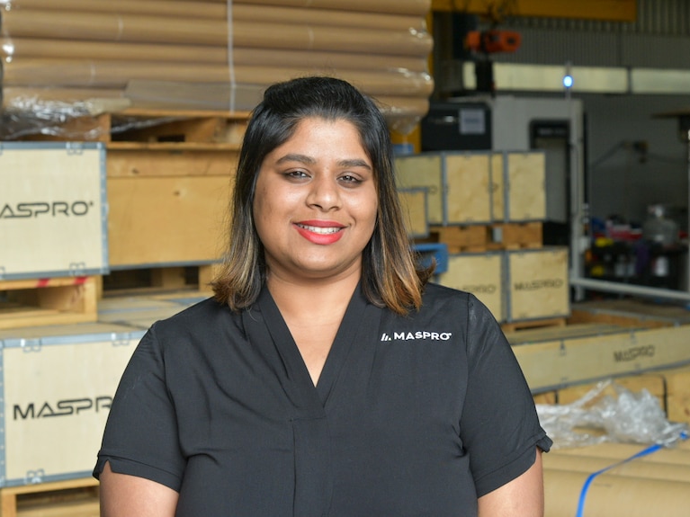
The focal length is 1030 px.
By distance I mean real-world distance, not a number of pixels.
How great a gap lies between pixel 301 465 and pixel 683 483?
164cm

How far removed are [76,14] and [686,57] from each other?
16.7m

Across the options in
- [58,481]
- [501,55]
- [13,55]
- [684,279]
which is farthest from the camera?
[501,55]

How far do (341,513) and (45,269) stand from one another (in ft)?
7.80

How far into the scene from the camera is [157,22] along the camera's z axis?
4.60 meters

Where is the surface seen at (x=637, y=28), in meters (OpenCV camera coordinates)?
(5.25, -4.13, 18.49)

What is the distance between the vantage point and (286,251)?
182cm

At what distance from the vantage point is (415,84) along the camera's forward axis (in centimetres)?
546

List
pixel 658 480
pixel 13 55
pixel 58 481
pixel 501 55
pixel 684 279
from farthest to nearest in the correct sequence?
pixel 501 55 > pixel 684 279 > pixel 13 55 > pixel 58 481 > pixel 658 480

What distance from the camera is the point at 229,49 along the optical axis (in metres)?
4.85

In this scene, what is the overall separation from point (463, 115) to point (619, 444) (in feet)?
23.2

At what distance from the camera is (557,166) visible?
39.7 feet

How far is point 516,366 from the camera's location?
6.02 feet

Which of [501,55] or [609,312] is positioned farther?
[501,55]

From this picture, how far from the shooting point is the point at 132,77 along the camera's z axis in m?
4.53

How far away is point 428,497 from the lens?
1.73 metres

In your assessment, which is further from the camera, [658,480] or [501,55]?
[501,55]

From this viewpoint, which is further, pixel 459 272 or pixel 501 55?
pixel 501 55

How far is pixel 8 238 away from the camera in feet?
12.1

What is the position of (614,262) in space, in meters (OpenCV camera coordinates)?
(3.05, 0.05, 11.62)

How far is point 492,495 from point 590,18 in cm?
1350

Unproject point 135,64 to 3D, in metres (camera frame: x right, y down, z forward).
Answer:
(-0.93, -0.87, 4.57)

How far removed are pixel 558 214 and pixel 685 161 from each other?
26.5 ft
